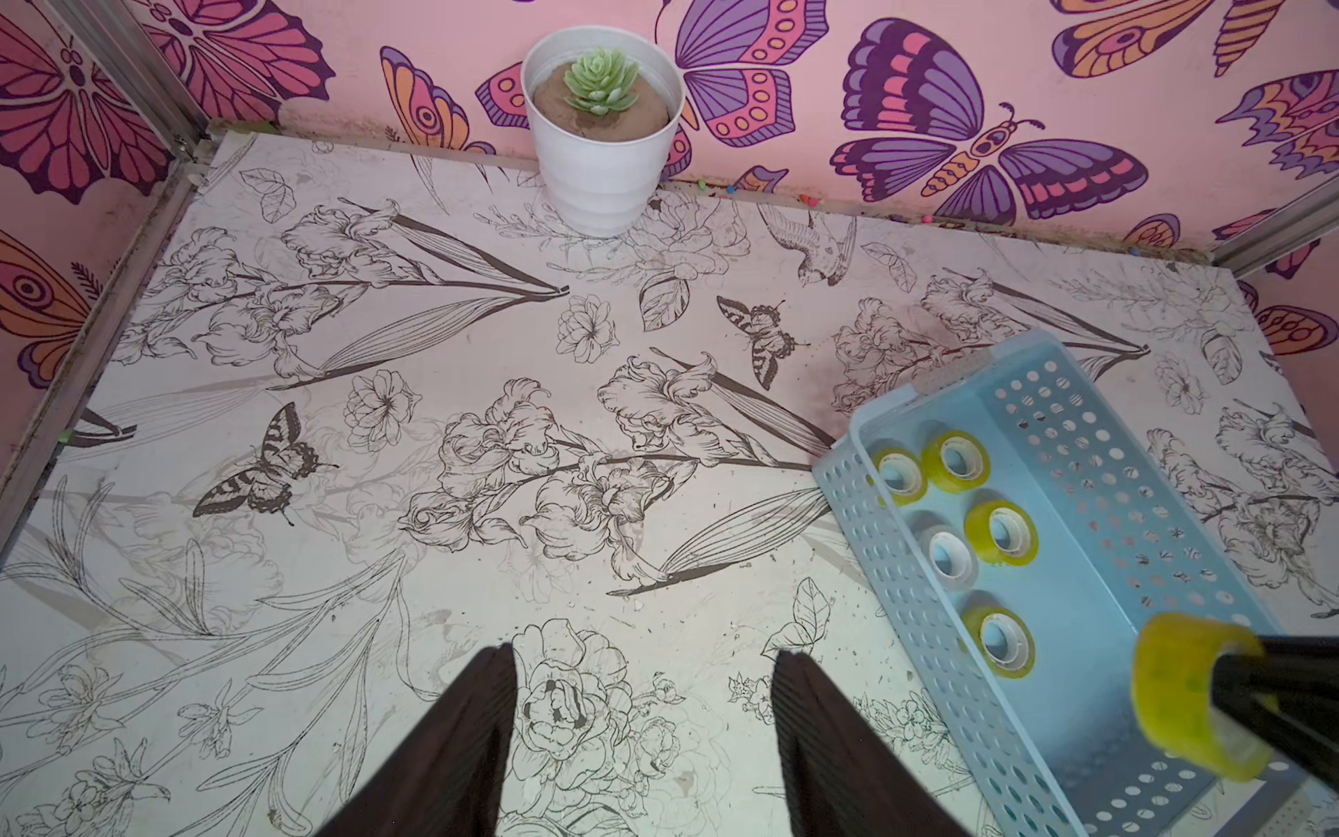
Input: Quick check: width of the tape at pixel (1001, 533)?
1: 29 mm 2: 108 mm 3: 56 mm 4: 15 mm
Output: 3
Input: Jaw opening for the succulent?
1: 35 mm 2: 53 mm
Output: 2
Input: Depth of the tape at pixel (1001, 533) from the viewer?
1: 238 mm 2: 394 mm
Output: 2
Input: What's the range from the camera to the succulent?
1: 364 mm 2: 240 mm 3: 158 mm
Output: 1
